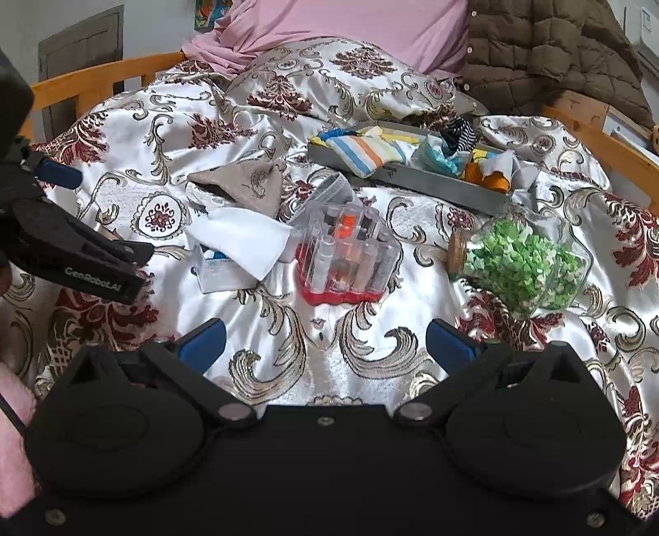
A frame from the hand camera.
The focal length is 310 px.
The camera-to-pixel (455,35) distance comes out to 825 mm.
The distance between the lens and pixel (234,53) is 767 mm.
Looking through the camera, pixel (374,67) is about 730 mm away.
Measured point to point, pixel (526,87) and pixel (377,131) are 447 mm apart.
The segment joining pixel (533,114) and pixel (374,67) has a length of 457 mm.
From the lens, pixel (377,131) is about 628 mm away.
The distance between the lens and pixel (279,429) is 52 mm.
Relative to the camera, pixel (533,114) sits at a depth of 599 mm.
